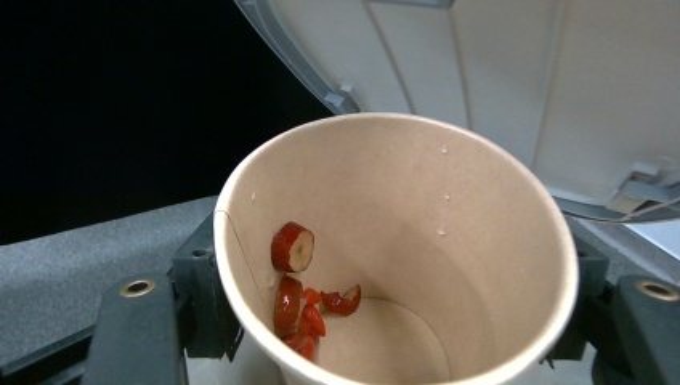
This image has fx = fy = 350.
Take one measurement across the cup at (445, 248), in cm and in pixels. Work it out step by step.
Real size ≈ 7.1 cm
Endpoints: (215, 248), (573, 248)
Size in the image = 573 − 215 = 358 px
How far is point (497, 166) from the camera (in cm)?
8.9
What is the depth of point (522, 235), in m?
0.084
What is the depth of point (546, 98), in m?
0.127
